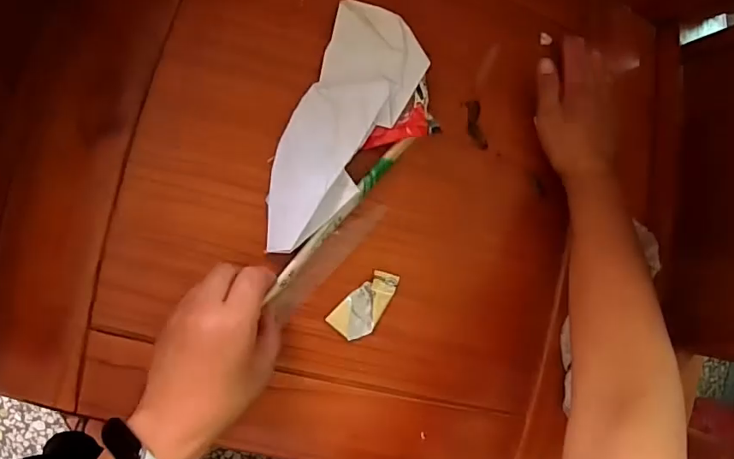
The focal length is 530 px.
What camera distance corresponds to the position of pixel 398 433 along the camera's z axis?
0.415 m

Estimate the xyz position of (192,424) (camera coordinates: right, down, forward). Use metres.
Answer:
(-0.108, 0.118, 0.297)

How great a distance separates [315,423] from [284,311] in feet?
0.314

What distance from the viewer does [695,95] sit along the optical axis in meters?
0.464

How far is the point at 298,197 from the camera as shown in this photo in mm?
390

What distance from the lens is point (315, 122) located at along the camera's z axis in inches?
15.87

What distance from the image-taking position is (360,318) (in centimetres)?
40.8

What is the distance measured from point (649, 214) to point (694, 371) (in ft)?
0.566

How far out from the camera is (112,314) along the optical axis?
1.203 feet

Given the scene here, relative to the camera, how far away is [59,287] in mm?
360

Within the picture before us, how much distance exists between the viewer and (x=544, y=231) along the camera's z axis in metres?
0.464

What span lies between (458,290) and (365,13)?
244 millimetres

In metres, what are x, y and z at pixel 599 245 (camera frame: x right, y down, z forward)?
(0.178, 0.007, 0.377)

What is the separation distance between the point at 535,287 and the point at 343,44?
266 millimetres

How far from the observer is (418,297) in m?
0.426

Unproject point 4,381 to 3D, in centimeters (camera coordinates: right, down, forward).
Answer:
(-29.1, 11.2, 33.8)
